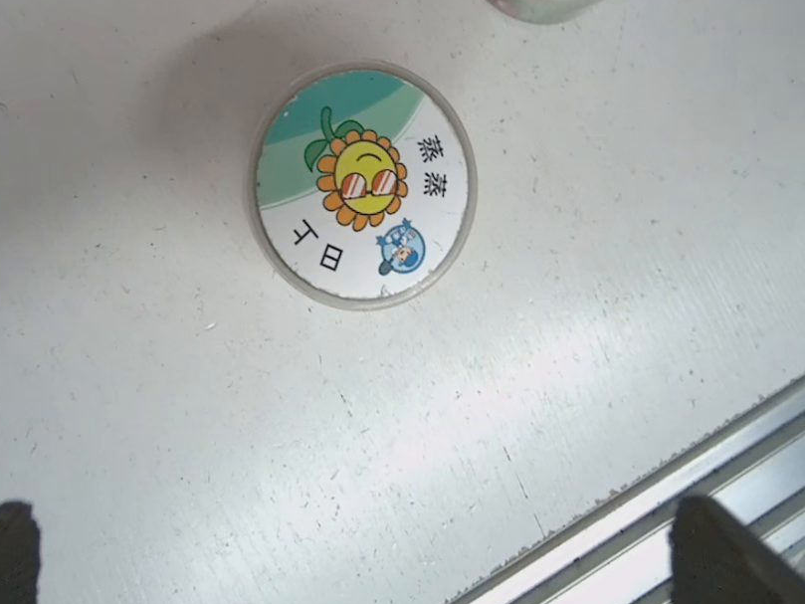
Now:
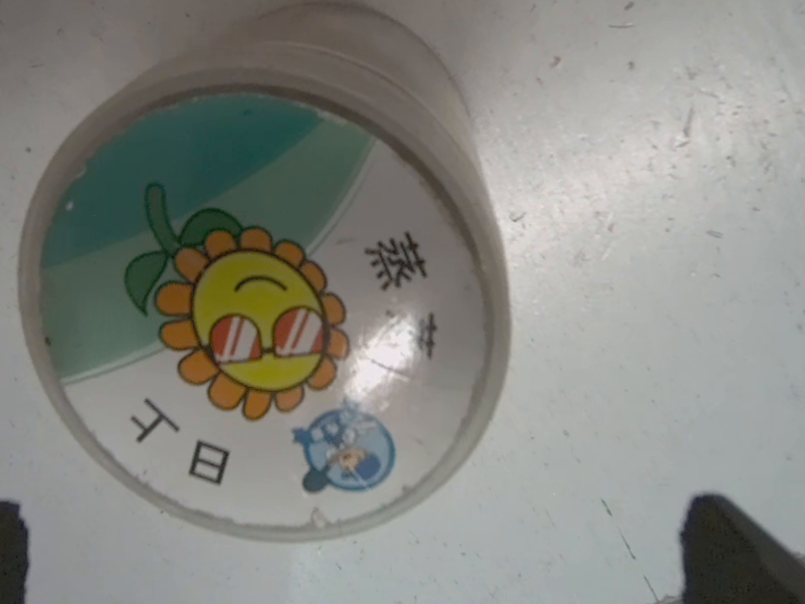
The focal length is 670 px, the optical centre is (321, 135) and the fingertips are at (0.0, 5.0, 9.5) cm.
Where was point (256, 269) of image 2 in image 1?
[368, 150]
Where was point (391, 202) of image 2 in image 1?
[430, 121]
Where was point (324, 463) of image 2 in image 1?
[390, 256]
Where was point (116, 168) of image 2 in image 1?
[310, 99]
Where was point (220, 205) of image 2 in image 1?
[355, 118]
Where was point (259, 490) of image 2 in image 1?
[356, 274]
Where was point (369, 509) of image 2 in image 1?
[413, 284]
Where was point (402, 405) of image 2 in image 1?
[430, 222]
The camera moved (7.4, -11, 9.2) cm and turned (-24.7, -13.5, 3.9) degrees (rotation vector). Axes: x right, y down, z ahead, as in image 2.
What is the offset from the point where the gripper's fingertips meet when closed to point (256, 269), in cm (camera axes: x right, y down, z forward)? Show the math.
Same point in image 1: (368, 150)
Lens distortion: small
Without the rotation = (368, 150) rotated by (24.7, 13.5, -3.9) degrees = (537, -173)
Shift in y = -173 - 269 = -442 px
Pixels from centre = -173 - 135 = -308 px
Depth = (focal length * move down - pixels from centre * move ahead) / shift = (670 * (-11) - (-308) * 9.2) / (-442) = (-7370 - (-2833.6)) / (-442) = -4536.4 / (-442) = 10.3 cm
Right of the camera ≈ -1.0 cm
Down from the camera ≈ 1.9 cm
Offset = (right, down, depth) - fingertips = (-1.0, 1.9, 10.3) - (0.0, 5.0, 9.5) = (-1.0, -3.1, 0.8) cm
Between the fingers? no
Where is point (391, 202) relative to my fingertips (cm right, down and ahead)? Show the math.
Same point in image 1: (430, 121)
Lens distortion: small
Without the rotation = (430, 121) rotated by (24.7, 13.5, -3.9) degrees = (616, -221)
Shift in y = -221 - 202 = -423 px
Pixels from centre = -221 - 135 = -356 px
Depth = (focal length * move down - pixels from centre * move ahead) / shift = (670 * (-11) - (-356) * 9.2) / (-423) = (-7370 - (-3275.2)) / (-423) = -4094.8 / (-423) = 9.7 cm
Right of the camera = (x - centre x) * depth / focal length = (391 - 321) * 9.7 / 670 = 1.0 cm
Down from the camera = (y - centre y) * depth / focal length = (202 - 135) * 9.7 / 670 = 1.0 cm
Offset = (right, down, depth) - fingertips = (1.0, 1.0, 9.7) - (0.0, 5.0, 9.5) = (1.0, -4.0, 0.2) cm
Between the fingers? no
